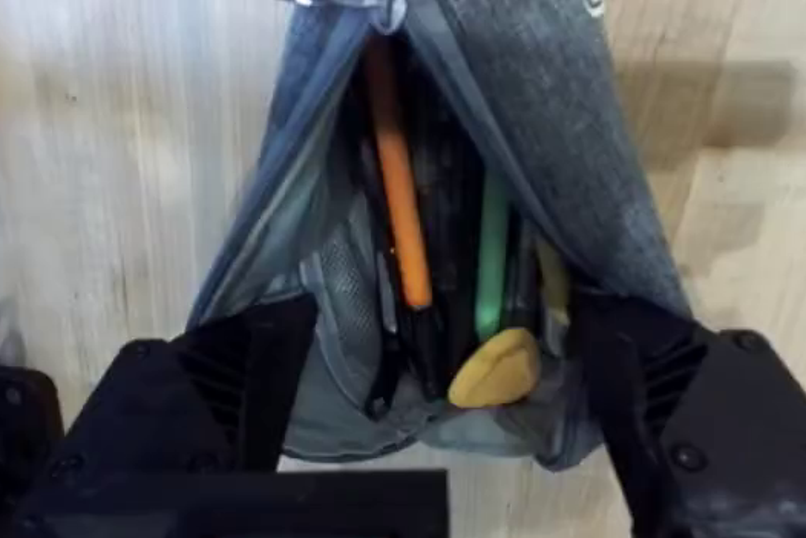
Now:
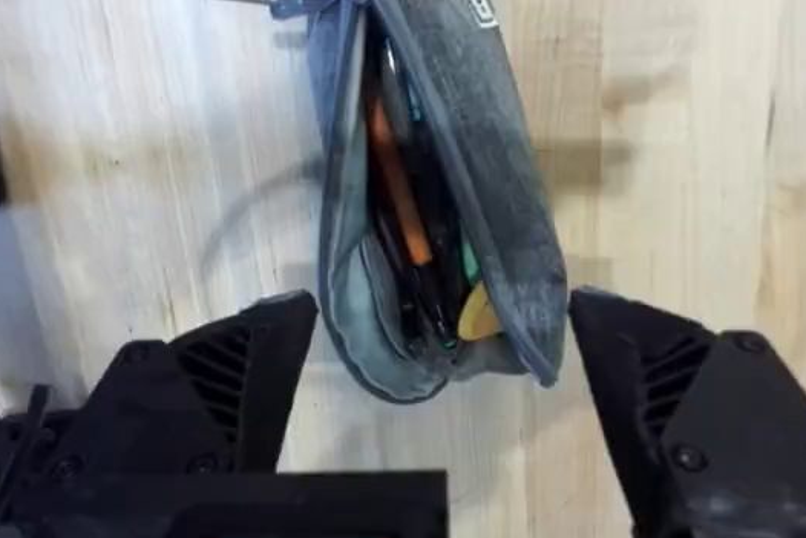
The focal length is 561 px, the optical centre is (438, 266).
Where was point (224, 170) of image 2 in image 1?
[200, 132]
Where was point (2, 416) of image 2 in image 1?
out of view
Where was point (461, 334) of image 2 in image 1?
[452, 396]
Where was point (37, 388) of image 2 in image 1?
out of view
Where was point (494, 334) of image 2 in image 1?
[497, 405]
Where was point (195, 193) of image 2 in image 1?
[163, 153]
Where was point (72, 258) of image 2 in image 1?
[17, 201]
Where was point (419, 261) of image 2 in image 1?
[415, 305]
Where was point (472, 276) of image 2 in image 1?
[484, 329]
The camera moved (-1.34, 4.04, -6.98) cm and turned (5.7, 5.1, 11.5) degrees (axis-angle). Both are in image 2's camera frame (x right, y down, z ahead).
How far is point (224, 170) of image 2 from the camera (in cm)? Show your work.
Same point in image 1: (200, 132)
Lens distortion: small
Without the rotation = (200, 132) rotated by (-5.7, -5.1, -11.5) degrees = (126, 241)
Disparity in x = 126 − 224 = -98 px
Pixels from centre = 126 − 438 = -312 px
Depth = (focal length × move right − pixels from centre × move ahead) ÷ disparity = (561 × (-1.34) − (-312) × (-6.98)) ÷ (-98) = (-751.74 − 2177.76) ÷ (-98) = -2929.5 ÷ (-98) = 29.9 cm
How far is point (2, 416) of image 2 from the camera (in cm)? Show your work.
Same point in image 1: out of view, so can't triangulate
Estimated depth ≈ 33.4 cm
